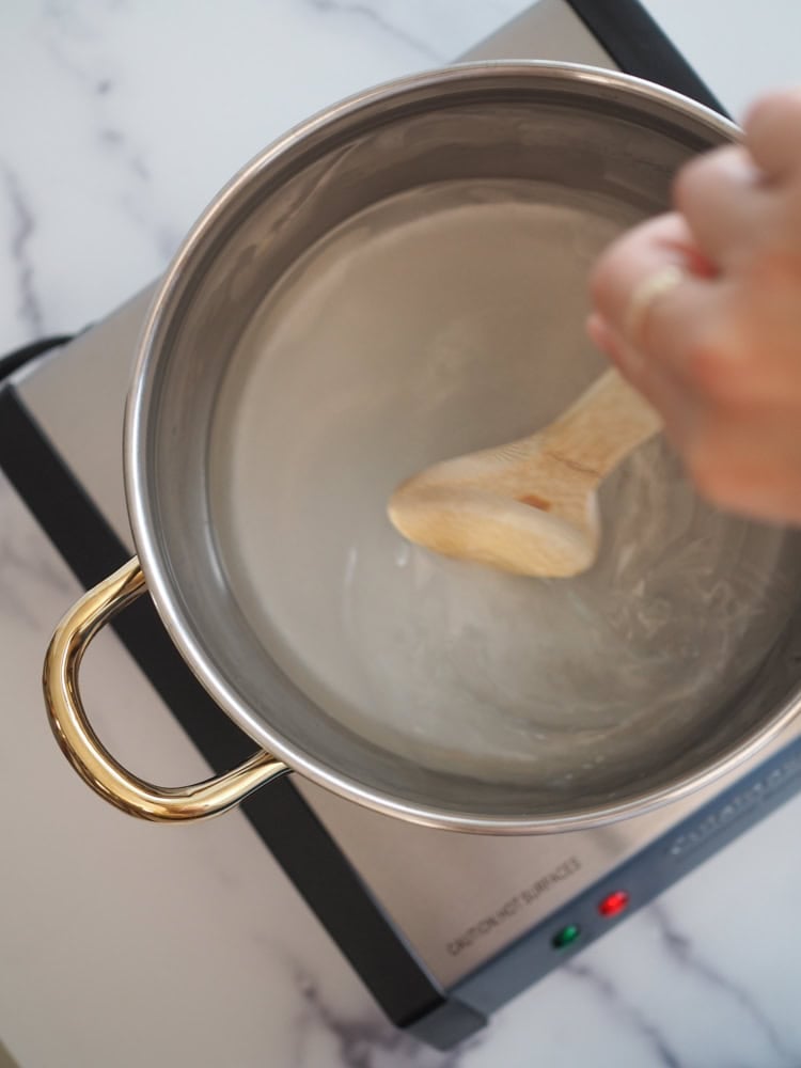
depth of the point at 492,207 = 57.0 centimetres
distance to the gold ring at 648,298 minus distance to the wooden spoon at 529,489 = -16.6 centimetres
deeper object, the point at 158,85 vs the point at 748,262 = the point at 158,85
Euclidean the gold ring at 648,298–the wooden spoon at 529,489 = 17.1 centimetres
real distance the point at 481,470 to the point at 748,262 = 19.8 centimetres
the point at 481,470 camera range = 50.9 centimetres
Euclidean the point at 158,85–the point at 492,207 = 15.9 centimetres
